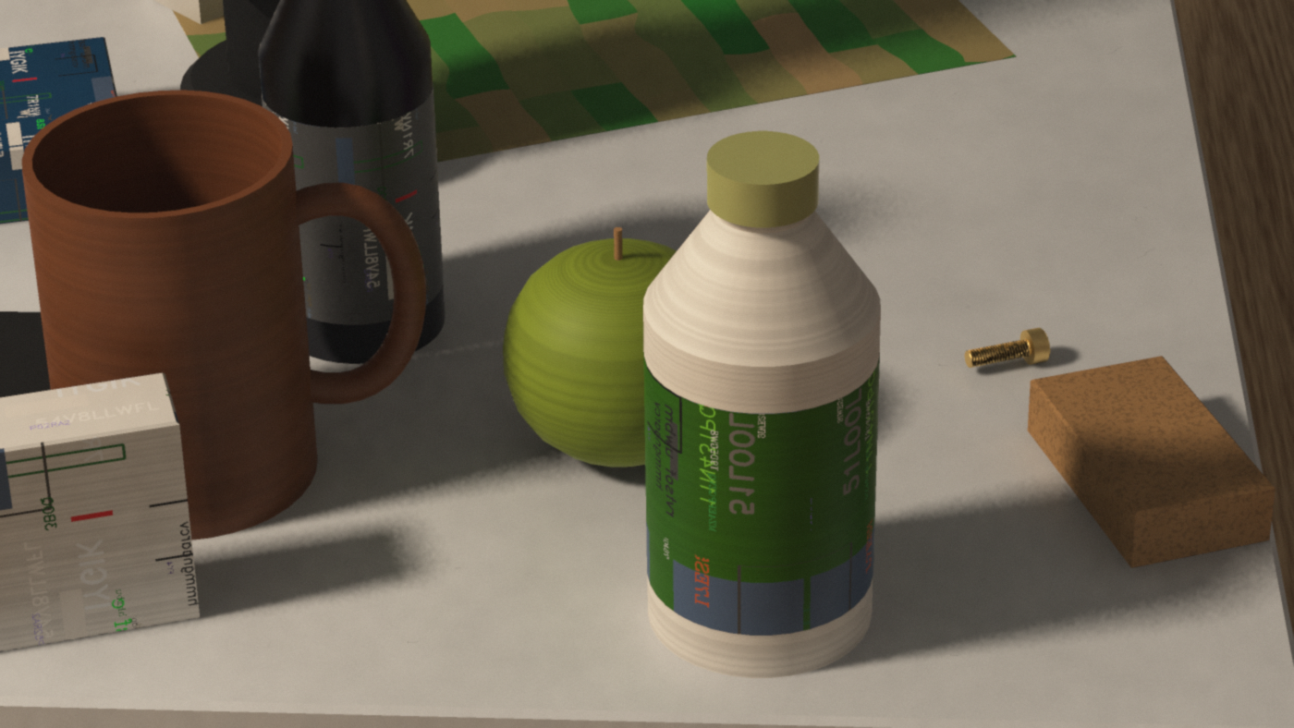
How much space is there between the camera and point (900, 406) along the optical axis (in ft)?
3.401

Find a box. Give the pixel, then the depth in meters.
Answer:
[1150, 461], 0.972 meters

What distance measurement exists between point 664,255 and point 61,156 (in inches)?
7.21

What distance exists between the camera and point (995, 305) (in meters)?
1.089

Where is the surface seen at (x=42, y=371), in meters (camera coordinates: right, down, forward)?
(-0.194, 0.003, 1.045)

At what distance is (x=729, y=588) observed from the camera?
0.903 m

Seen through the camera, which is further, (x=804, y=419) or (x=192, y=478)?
(x=192, y=478)

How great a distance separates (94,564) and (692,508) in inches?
6.81

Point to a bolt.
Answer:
(1023, 347)

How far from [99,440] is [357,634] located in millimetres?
95

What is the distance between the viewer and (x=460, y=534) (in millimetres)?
980

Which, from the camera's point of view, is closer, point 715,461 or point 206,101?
point 715,461

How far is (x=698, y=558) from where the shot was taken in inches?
35.55

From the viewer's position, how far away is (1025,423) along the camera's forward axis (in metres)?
1.028

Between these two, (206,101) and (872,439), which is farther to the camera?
(206,101)

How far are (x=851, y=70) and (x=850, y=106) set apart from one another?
0.094ft

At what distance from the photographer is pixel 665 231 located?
3.720 ft

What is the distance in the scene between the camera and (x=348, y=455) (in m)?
1.017

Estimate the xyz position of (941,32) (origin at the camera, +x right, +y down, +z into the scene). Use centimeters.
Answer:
(11.4, -12.8, 126.1)
